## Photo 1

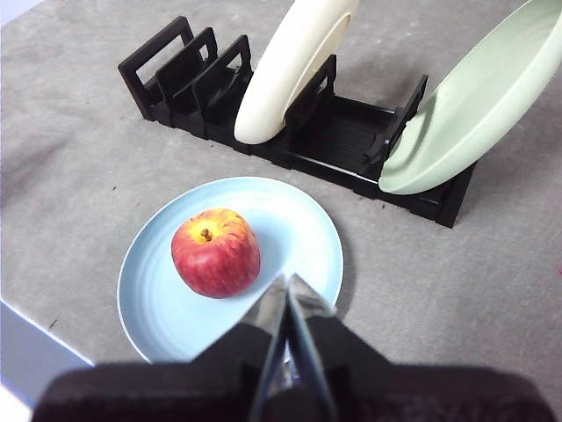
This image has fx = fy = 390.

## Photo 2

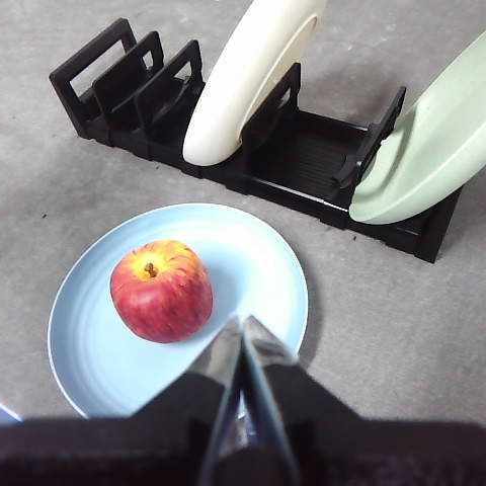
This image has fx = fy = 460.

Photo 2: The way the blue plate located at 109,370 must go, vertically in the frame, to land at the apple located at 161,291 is up.
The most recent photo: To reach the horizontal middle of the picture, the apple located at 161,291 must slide right.
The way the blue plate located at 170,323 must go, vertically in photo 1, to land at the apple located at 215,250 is up.
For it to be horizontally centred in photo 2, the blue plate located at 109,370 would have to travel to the right.
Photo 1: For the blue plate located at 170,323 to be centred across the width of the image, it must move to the right.
